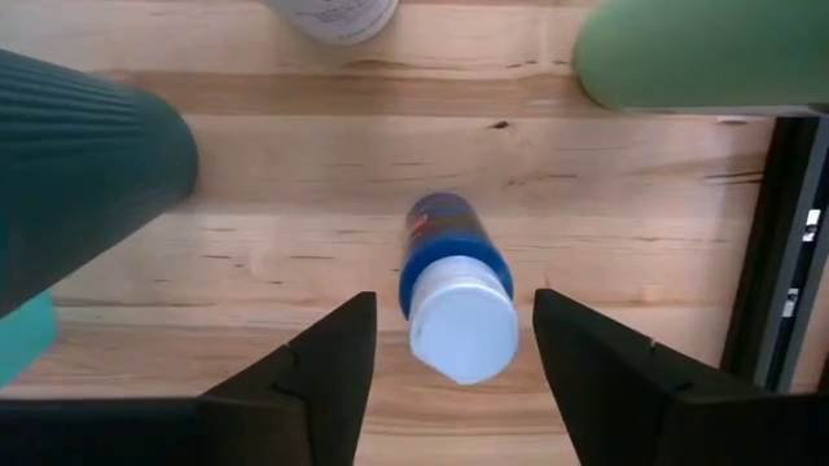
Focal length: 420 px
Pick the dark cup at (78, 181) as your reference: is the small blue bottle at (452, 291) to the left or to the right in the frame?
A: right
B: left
A

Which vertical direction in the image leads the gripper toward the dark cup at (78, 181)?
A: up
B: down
A

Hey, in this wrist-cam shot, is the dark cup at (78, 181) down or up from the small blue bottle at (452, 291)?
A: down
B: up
B

